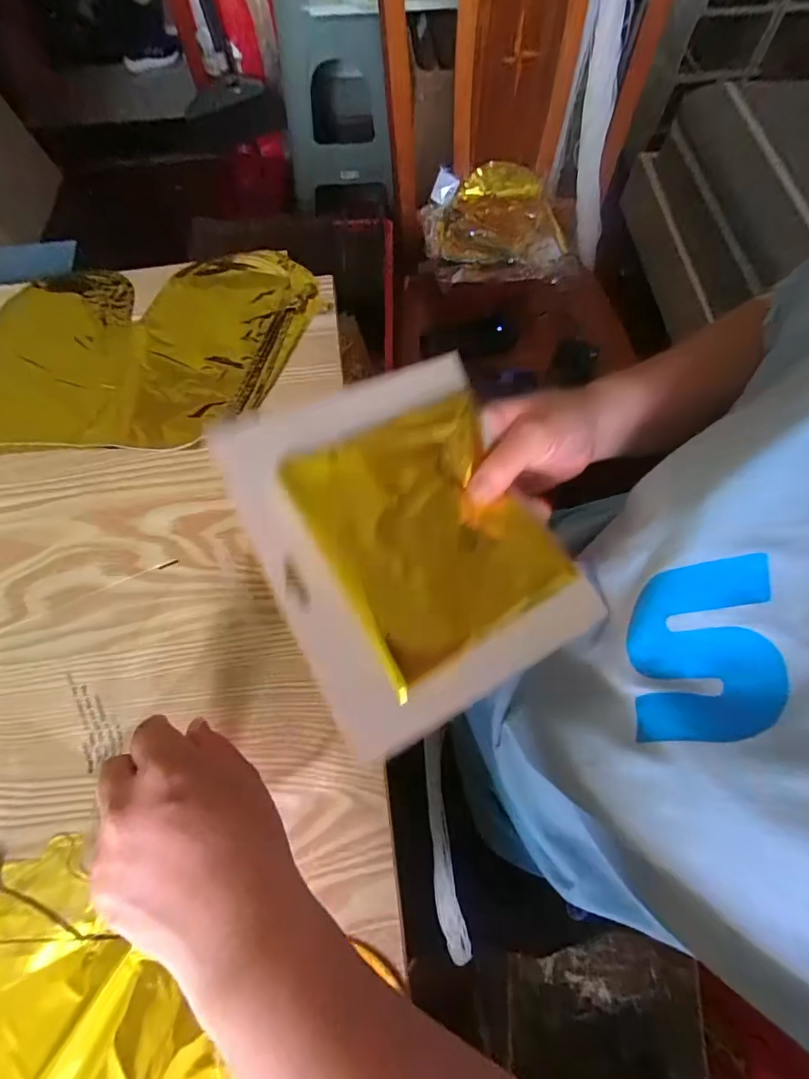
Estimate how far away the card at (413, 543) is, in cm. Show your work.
Edges: (253, 416), (437, 729)
Actual size ~ 20.5 cm
Apparent size = sqrt((437 - 253)**2 + (729 - 416)**2) = 363 px
Focal length ~ 460 px
Distance = focal length * actual size / apparent size = 460 * 20.5 / 363 = 26.0 cm
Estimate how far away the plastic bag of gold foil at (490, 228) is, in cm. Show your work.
Edges: (424, 246), (574, 246)
Actual size ~ 26.5 cm
Apparent size = 574 - 424 = 150 px
Distance = focal length * actual size / apparent size = 460 * 26.5 / 150 = 81.3 cm
